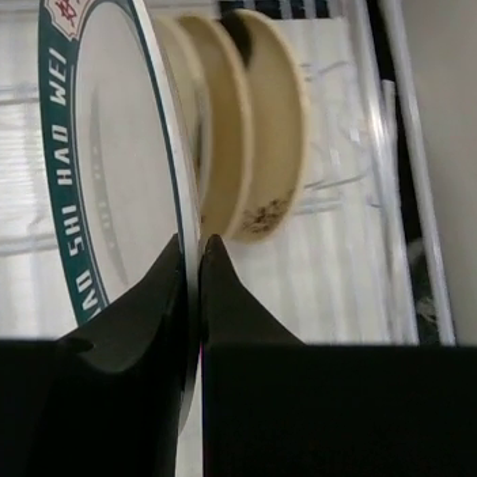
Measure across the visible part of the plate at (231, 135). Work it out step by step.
Actual size ≈ 12.2 cm
Edge pixels: (210, 18), (233, 233)
Apparent size = √((233 − 210)² + (233 − 18)²) = 216 px
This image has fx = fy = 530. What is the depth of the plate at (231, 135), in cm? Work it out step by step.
Distance from the camera = focal length × actual size ÷ apparent size = 530 × 12.2 ÷ 216 = 29.9 cm
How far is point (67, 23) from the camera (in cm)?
20.6
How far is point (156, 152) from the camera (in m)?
0.180
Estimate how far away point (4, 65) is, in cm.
40.0
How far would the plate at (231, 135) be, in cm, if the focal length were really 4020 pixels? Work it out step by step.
Distance from the camera = focal length × actual size ÷ apparent size = 4020 × 12.2 ÷ 216 = 227.1 cm
